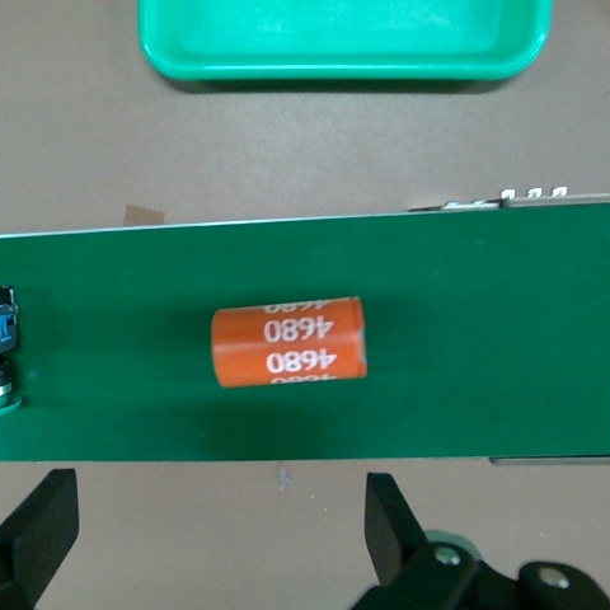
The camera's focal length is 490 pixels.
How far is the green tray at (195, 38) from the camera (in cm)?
30.3
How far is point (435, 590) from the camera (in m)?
0.09
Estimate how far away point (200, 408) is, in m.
0.30
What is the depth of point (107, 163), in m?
0.35
